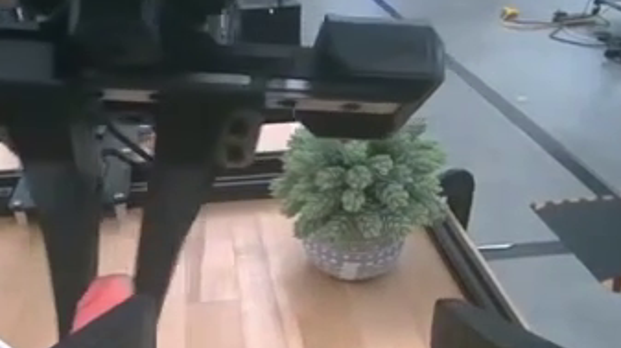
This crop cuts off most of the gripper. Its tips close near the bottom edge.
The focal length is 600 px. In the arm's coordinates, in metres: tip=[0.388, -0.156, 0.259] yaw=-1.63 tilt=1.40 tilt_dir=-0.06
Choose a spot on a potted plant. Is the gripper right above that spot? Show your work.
Potted plant: pixel (358, 197)
Spot straight below the gripper: below the image
Offset right in the image ≈ 0.084 m
Offset up in the image ≈ 0.336 m
Image right, in the arm's axes = (cos(yaw), sin(yaw)) = (cos(-1.63), sin(-1.63)) = (-0.059, -0.998)
Image up, in the arm's axes = (-sin(yaw), cos(yaw)) = (0.998, -0.059)
Move = offset right * image right + offset up * image up = 0.084 * (-0.059, -0.998) + 0.336 * (0.998, -0.059) = (0.330, -0.104) m
Target = tip + move = (0.388, -0.156) + (0.330, -0.104) = (0.718, -0.260) m
Distance to move = sqrt(0.330^2 + (-0.104)^2) = 0.346 m
Lined up (within 0.02 m)? 0.346 >= 0.02, so no
